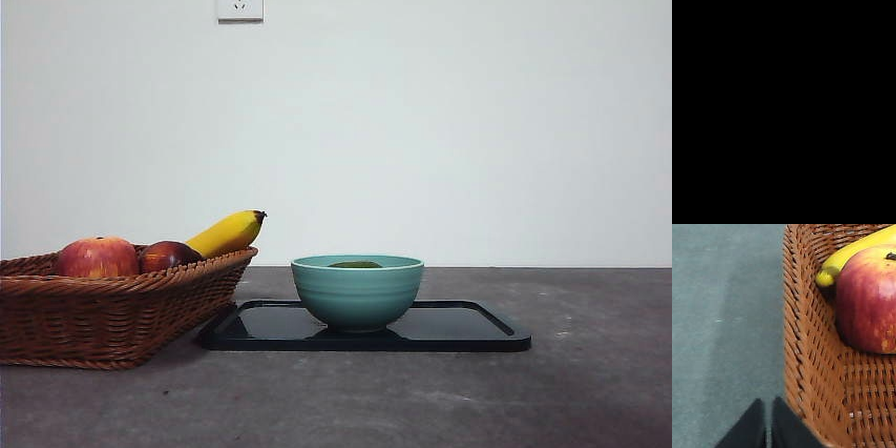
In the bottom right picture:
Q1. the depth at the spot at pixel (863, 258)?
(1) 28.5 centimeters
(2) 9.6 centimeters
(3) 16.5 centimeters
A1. 1

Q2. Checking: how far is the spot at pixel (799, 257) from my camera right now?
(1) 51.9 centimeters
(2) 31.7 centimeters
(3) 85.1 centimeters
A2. 2

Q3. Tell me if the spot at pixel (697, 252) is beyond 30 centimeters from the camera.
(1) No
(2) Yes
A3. 2

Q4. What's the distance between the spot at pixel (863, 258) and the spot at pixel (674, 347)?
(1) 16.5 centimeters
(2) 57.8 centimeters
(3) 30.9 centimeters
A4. 1

